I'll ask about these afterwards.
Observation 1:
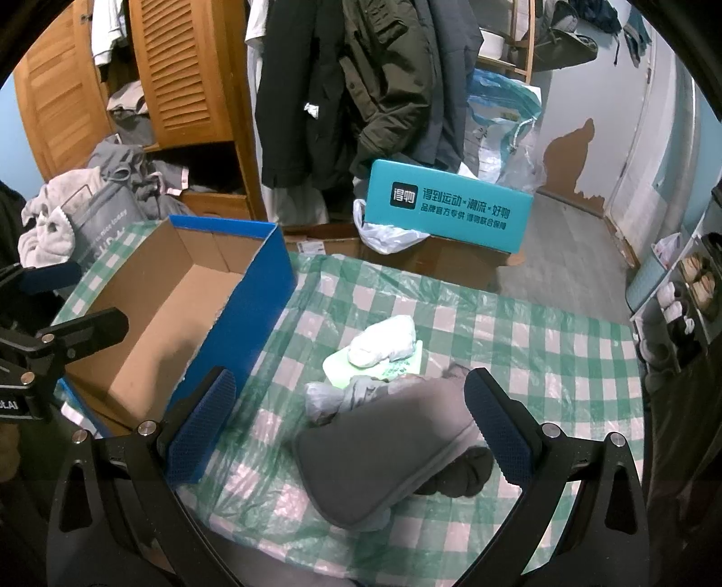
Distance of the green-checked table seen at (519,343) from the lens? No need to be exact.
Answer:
34 centimetres
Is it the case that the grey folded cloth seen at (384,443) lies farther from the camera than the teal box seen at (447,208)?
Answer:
no
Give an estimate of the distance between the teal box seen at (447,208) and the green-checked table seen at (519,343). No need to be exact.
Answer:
30 centimetres
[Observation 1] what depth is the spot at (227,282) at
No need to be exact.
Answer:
42 centimetres
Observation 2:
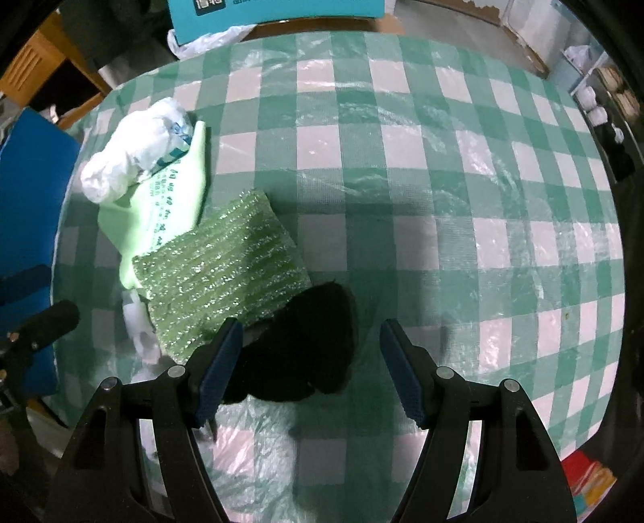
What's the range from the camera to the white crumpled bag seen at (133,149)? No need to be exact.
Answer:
12 centimetres
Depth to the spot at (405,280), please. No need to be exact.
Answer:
14 centimetres
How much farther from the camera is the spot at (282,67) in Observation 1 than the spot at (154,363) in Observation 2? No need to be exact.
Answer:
31 centimetres
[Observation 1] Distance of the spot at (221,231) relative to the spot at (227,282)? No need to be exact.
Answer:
9 centimetres
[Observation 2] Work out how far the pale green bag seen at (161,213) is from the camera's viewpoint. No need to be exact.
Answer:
15 centimetres
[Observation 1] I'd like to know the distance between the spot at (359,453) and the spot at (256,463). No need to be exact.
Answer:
12 centimetres
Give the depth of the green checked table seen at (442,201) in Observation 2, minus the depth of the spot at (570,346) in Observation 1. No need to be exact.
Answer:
-17 centimetres
